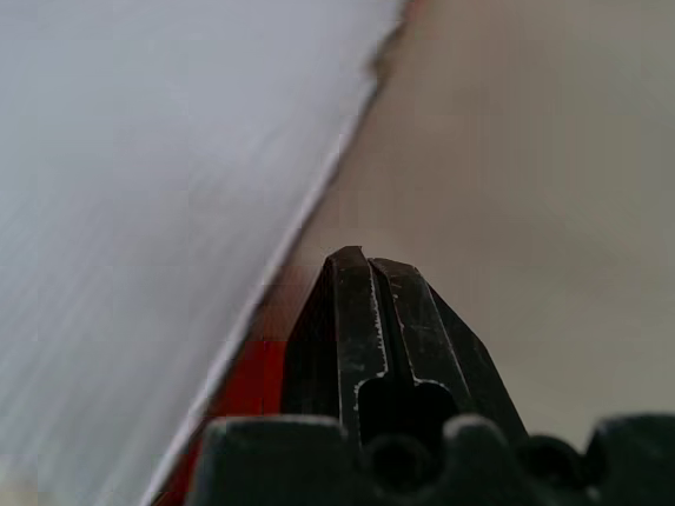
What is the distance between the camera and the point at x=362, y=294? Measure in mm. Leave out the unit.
75
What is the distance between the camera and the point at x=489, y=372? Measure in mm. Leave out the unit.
66
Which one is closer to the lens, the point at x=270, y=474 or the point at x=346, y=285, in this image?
point at x=270, y=474
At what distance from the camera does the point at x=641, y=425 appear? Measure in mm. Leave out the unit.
64
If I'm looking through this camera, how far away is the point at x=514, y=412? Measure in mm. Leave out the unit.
64
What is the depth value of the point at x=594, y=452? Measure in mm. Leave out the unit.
62
